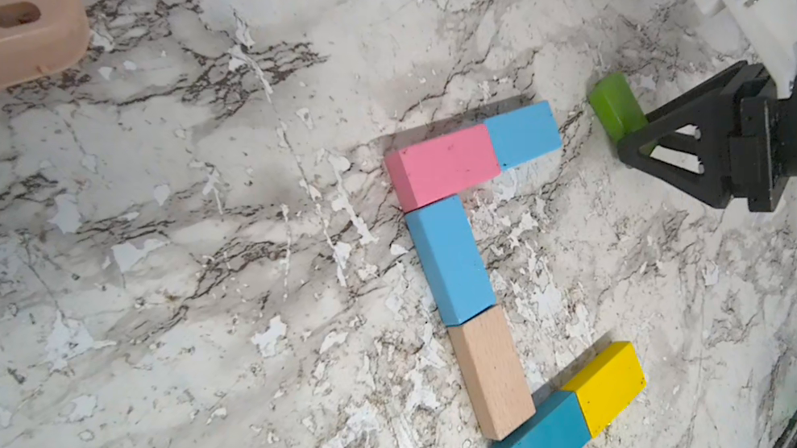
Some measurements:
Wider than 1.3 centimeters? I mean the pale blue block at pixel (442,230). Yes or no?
yes

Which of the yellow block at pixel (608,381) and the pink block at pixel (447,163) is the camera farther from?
the yellow block

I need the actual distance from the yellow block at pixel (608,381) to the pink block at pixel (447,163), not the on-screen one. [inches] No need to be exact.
approx. 6 inches

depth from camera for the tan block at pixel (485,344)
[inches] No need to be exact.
approx. 11 inches

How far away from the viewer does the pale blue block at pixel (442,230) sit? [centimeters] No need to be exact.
approx. 28 centimeters

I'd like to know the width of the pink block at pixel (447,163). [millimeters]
approx. 29 millimeters

